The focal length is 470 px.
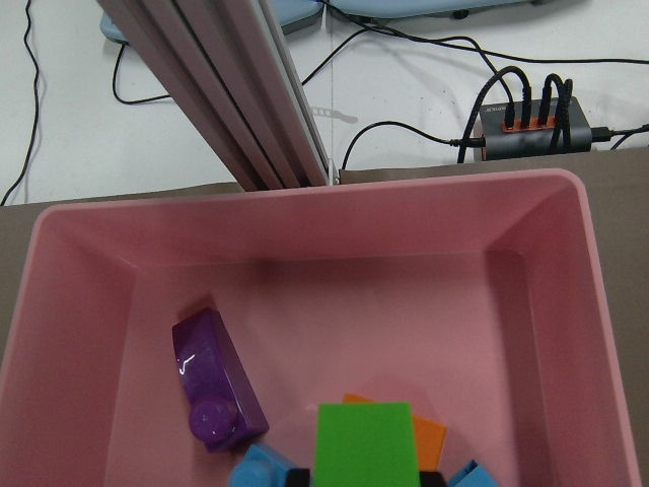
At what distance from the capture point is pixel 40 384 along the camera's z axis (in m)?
0.287

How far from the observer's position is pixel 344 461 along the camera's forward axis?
148 mm

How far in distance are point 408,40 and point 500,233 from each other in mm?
332

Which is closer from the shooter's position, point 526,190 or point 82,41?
point 526,190

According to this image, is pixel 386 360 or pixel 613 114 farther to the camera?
pixel 613 114

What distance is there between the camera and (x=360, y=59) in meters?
0.552

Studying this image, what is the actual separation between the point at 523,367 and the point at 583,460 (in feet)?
0.237

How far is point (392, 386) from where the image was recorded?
31.6cm

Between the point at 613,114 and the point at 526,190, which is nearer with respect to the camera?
the point at 526,190

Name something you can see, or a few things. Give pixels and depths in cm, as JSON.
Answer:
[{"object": "green block", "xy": [364, 444], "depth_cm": 15.1}, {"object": "purple block", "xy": [215, 377], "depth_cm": 30.3}, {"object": "pink box", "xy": [303, 232], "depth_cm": 31.7}, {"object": "orange block", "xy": [433, 437], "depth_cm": 27.1}, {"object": "power hub", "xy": [526, 126], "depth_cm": 44.5}, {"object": "aluminium post", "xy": [228, 102], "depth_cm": 24.9}]

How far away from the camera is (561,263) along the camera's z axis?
26.2cm

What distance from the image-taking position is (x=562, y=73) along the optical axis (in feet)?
1.616

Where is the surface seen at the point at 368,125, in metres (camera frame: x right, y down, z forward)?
(0.047, -0.129, 0.519)

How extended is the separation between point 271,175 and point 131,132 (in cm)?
34.4

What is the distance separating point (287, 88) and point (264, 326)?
179 millimetres

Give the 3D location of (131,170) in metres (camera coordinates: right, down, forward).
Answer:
(-0.233, -0.085, 0.562)

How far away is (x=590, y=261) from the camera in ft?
0.737

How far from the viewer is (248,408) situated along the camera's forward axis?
0.303 m
